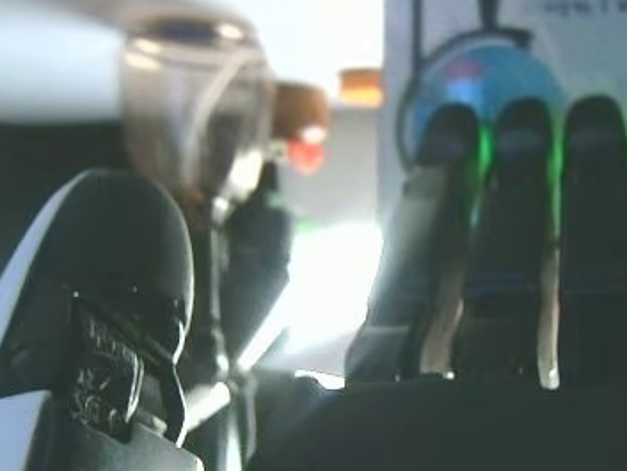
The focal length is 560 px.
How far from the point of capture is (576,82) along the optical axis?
16.7 cm

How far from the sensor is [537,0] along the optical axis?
17.2cm

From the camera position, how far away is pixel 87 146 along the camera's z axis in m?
0.844

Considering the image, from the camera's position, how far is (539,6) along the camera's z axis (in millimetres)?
172

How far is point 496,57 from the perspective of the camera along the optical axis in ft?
0.579

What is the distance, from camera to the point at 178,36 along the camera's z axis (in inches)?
11.93

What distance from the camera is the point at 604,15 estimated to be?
0.533 ft
